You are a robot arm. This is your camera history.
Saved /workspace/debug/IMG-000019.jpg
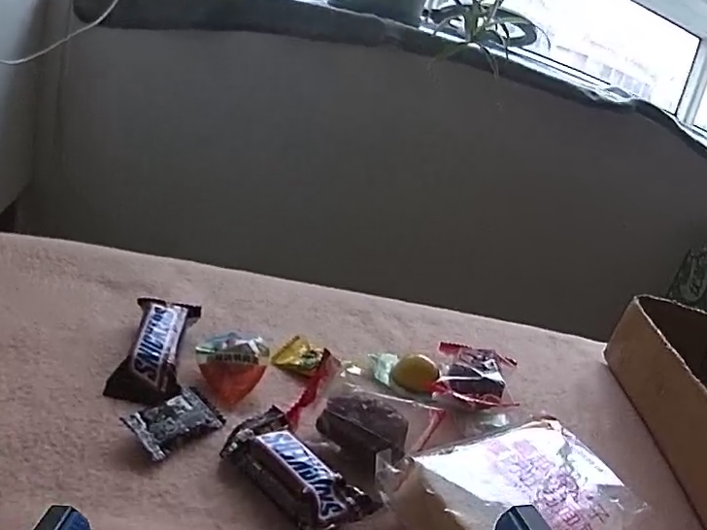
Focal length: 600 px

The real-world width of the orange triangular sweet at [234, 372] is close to 4.0 cm.
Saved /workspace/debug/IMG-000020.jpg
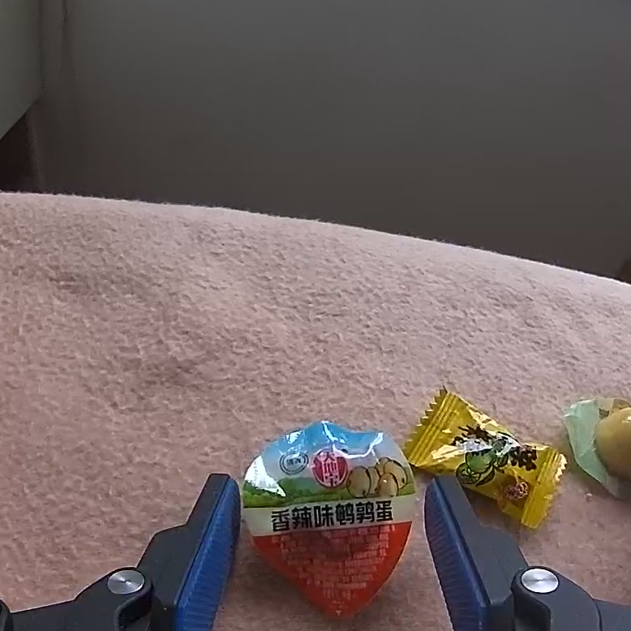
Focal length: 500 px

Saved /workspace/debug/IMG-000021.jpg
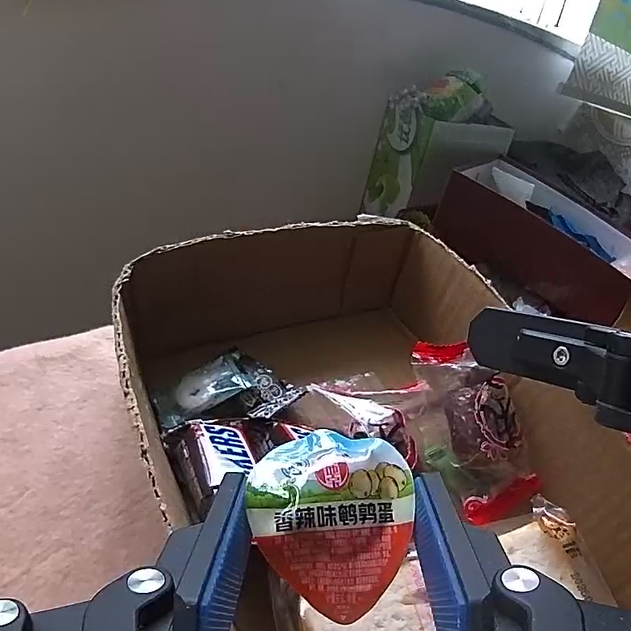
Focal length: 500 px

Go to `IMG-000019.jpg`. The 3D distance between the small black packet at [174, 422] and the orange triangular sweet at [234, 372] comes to 5.1 cm.
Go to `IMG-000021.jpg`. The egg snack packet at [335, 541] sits 11.1 cm from the camera.
